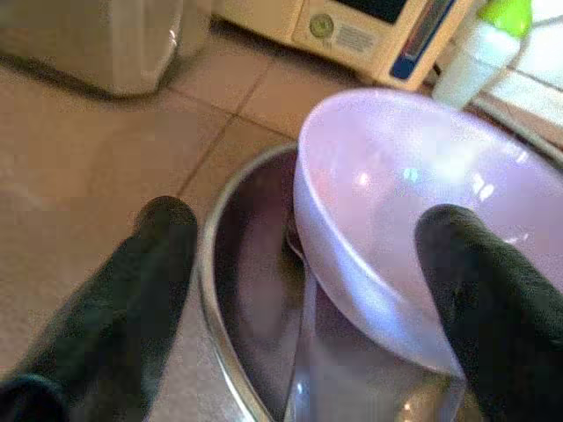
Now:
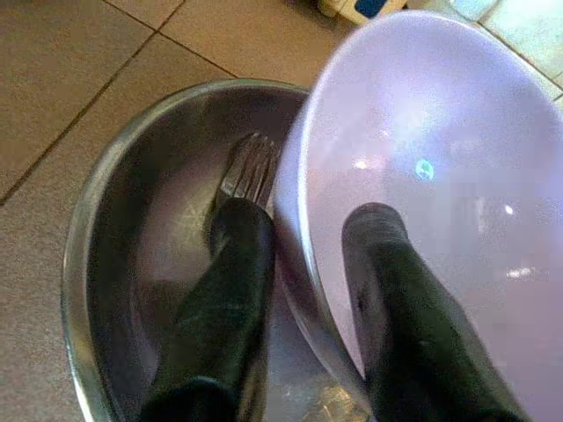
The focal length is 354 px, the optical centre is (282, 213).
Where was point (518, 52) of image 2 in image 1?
[559, 87]
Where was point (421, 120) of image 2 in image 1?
[456, 155]
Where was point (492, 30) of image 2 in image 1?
[526, 72]
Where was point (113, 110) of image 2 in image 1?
[208, 174]
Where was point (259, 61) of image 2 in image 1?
hidden
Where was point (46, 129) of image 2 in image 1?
[165, 192]
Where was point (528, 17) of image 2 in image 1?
[561, 56]
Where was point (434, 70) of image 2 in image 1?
[458, 115]
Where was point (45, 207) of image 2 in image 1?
hidden
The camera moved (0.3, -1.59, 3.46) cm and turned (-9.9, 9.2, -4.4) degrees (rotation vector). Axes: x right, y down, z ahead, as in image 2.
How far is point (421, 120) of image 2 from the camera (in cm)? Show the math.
In image 1: (456, 155)
Lens distortion: small
With the camera's turn undone = (456, 155) rotated by (9.9, -9.2, 4.4) degrees = (401, 107)
Parallax in x = 401 - 421 = -20 px
Pixels from centre = 401 - 282 = 119 px
Depth = (focal length * move right - pixels from centre * move ahead) / parallax = (354 * 0.3 - 119 * 3.46) / (-20) = (106.2 - 411.74) / (-20) = -305.54 / (-20) = 15.3 cm
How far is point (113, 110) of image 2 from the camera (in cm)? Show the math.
In image 1: (208, 174)
Lens distortion: small
With the camera's turn undone = (208, 174) rotated by (9.9, -9.2, 4.4) degrees = (148, 98)
Parallax in x = 148 - 113 = 35 px
Pixels from centre = 148 - 282 = -134 px
Depth = (focal length * move right - pixels from centre * move ahead) / parallax = (354 * 0.3 - (-134) * 3.46) / 35 = (106.2 - (-463.64)) / 35 = 569.84 / 35 = 16.3 cm
